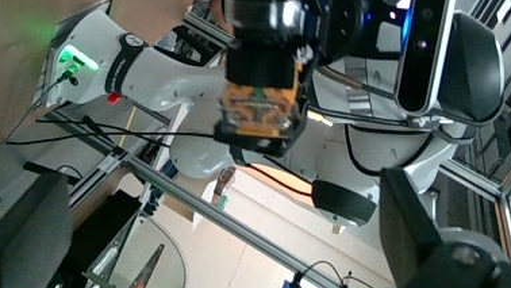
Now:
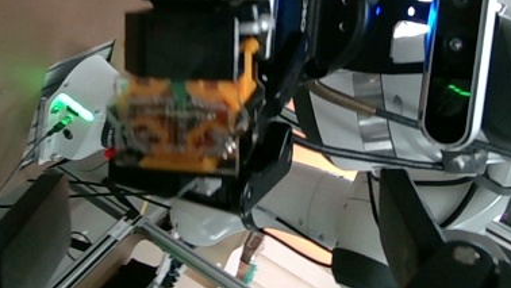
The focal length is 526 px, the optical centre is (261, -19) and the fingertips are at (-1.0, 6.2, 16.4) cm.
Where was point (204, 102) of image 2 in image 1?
[273, 99]
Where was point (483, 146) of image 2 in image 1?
[437, 113]
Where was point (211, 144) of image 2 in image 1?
[276, 121]
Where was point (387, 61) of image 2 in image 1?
[373, 50]
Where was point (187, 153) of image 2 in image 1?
[262, 126]
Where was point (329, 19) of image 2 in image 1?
[334, 25]
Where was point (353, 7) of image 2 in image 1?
[352, 17]
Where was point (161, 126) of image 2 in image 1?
[248, 111]
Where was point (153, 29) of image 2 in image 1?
[248, 60]
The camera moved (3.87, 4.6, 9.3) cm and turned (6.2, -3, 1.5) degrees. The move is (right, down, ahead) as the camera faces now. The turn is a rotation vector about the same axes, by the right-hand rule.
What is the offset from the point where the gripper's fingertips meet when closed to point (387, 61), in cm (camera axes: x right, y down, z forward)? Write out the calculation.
In image 1: (373, 50)
Lens distortion: small
With the camera's turn undone = (373, 50) rotated by (-6.2, 3, -1.5) degrees = (407, 107)
Shift in y = 107 - 61 = 46 px
Pixels from centre = 107 - (-19) = 126 px
Depth = (focal length * move down - pixels from centre * move ahead) / shift = (526 * 4.6 - 126 * 9.3) / 46 = (2419.6 - 1171.8) / 46 = 1247.8 / 46 = 27.1 cm
Right of the camera = (x - centre x) * depth / focal length = (387 - 261) * 27.1 / 526 = 6.5 cm
Down from the camera = (y - centre y) * depth / focal length = (61 - (-19)) * 27.1 / 526 = 4.1 cm
Offset = (right, down, depth) - fingertips = (6.5, 4.1, 27.1) - (-1.0, 6.2, 16.4) = (7.5, -2.1, 10.7) cm
Would closing now pinch that exact spot? no
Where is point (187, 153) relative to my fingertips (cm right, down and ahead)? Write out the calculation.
In image 1: (262, 126)
Lens distortion: small
With the camera's turn undone = (262, 126) rotated by (-6.2, 3, -1.5) degrees = (295, 189)
Shift in x = 295 - 187 = 108 px
Pixels from centre = 295 - 261 = 34 px
Depth = (focal length * move right - pixels from centre * move ahead) / shift = (526 * 3.87 - 34 * 9.3) / 108 = (2035.62 - 316.2) / 108 = 1719.42 / 108 = 15.9 cm
Right of the camera = (x - centre x) * depth / focal length = (187 - 261) * 15.9 / 526 = -2.2 cm
Down from the camera = (y - centre y) * depth / focal length = (153 - (-19)) * 15.9 / 526 = 5.2 cm
Offset = (right, down, depth) - fingertips = (-2.2, 5.2, 15.9) - (-1.0, 6.2, 16.4) = (-1.2, -1.0, -0.5) cm
Would closing now pinch that exact spot? maybe
